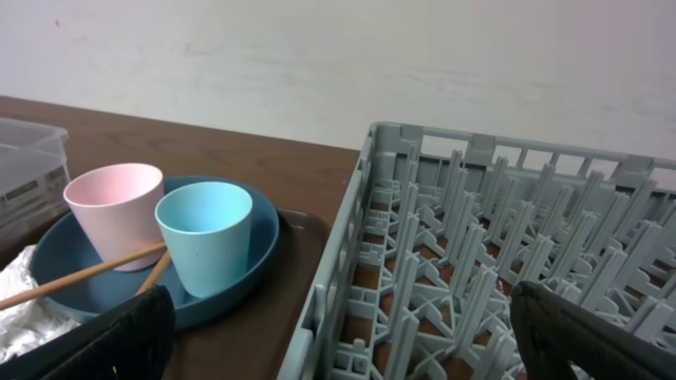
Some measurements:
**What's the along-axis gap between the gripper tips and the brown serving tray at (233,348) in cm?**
11.9

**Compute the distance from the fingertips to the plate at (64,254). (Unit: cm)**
31.5

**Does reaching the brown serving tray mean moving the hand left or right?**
left

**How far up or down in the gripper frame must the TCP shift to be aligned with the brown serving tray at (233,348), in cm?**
down by 15.5

